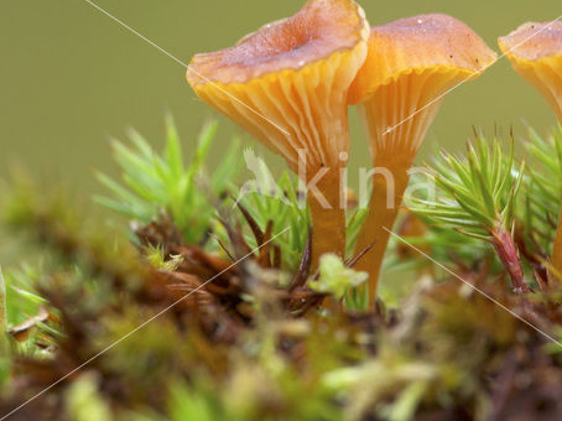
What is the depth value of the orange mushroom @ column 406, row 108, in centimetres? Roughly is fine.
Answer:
11 cm
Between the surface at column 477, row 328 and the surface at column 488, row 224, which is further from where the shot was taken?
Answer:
the surface at column 488, row 224
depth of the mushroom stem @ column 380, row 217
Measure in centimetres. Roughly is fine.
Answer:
11 cm
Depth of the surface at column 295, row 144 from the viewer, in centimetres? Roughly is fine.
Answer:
11 cm
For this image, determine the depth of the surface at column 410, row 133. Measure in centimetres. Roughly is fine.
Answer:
12 cm
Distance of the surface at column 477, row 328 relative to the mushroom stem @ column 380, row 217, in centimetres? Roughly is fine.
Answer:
3 cm
